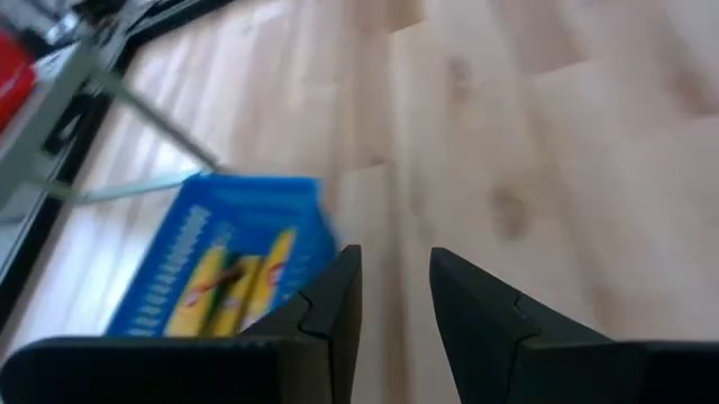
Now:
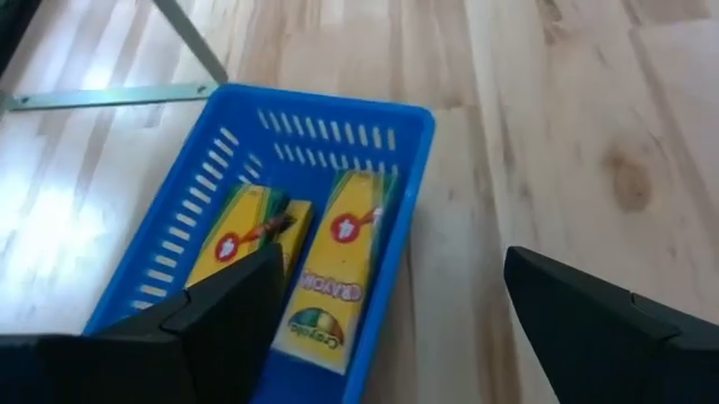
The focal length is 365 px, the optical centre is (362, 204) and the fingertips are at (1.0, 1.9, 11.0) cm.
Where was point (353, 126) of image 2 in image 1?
[275, 195]
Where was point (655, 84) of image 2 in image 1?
[538, 129]
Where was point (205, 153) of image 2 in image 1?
[176, 228]
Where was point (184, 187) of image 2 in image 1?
[161, 255]
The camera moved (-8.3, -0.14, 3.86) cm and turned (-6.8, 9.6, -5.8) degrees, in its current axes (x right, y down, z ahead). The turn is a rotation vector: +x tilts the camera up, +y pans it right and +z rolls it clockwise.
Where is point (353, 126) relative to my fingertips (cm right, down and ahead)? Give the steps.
Same point in image 1: (275, 195)
Lens distortion: small
Corrected for the turn = (275, 195) rotated by (6.8, -9.6, 5.8) degrees = (209, 137)
Parallax in x = 209 - 353 = -144 px
Pixels from centre = 209 - 362 = -153 px
Depth = (focal length × move right - pixels from centre × move ahead) / parallax = (365 × (-8.3) - (-153) × 3.86) / (-144) = (-3029.5 - (-590.58)) / (-144) = -2438.92 / (-144) = 16.9 cm
Right of the camera = (x - centre x) × depth / focal length = (353 - 362) × 16.9 / 365 = -0.4 cm
Down from the camera = (y - centre y) × depth / focal length = (126 - 204) × 16.9 / 365 = -3.6 cm
From the fingertips = (right, down, depth) - fingertips = (-0.4, -3.6, 16.9) - (1.0, 1.9, 11.0) = (-1.4, -5.5, 5.9) cm
Is that point where the fingertips would close? no
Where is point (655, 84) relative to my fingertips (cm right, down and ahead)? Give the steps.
Same point in image 1: (538, 129)
Lens distortion: small
Corrected for the turn = (538, 129) rotated by (6.8, -9.6, 5.8) degrees = (480, 104)
Parallax in x = 480 - 655 = -175 px
Pixels from centre = 480 - 362 = 118 px
Depth = (focal length × move right - pixels from centre × move ahead) / parallax = (365 × (-8.3) - 118 × 3.86) / (-175) = (-3029.5 - 455.48) / (-175) = -3484.98 / (-175) = 19.9 cm
Right of the camera ≈ 16.3 cm
Down from the camera ≈ -6.6 cm
From the fingertips = (right, down, depth) - fingertips = (16.3, -6.6, 19.9) - (1.0, 1.9, 11.0) = (15.3, -8.5, 8.9) cm
Is that point where the fingertips would close? no
